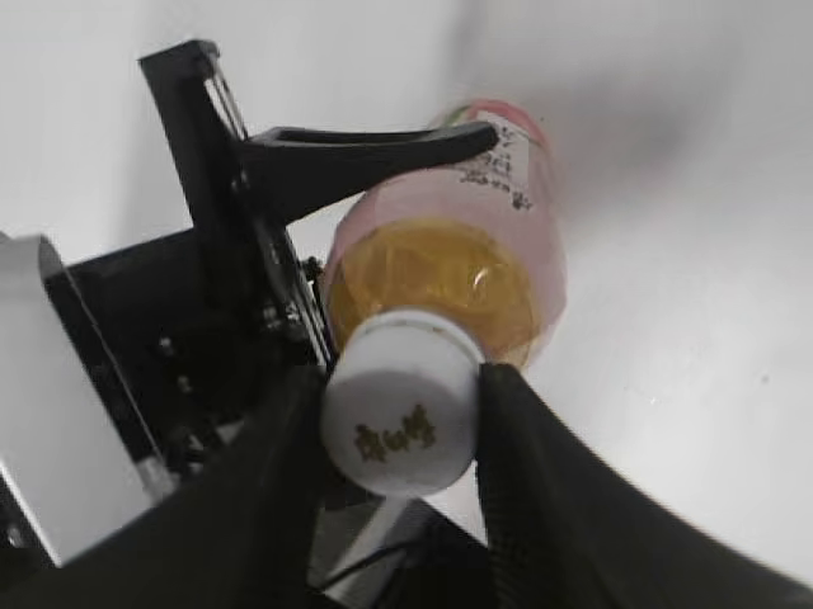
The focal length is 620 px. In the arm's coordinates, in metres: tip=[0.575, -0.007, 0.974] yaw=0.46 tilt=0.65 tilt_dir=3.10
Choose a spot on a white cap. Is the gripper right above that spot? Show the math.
White cap: at (400, 424)
Spot straight below the gripper: (403, 412)
Gap right in the image ≈ 0.002 m
Gap up in the image ≈ 0.000 m
Image right, in the arm's axes = (cos(yaw), sin(yaw)) = (cos(0.46), sin(0.46)) = (0.896, 0.444)
Image up, in the arm's axes = (-sin(yaw), cos(yaw)) = (-0.444, 0.896)
Move = gap right × image right + gap up × image up = 0.002 × (0.896, 0.444) + 0.000 × (-0.444, 0.896) = (0.002, 0.001) m
Target = tip + move = (0.575, -0.007) + (0.002, 0.001) = (0.577, -0.006) m
Distance to move = √(0.002² + 0.001²) = 0.002 m
Lined up (within 0.02 m)? 0.002 < 0.02, so yes
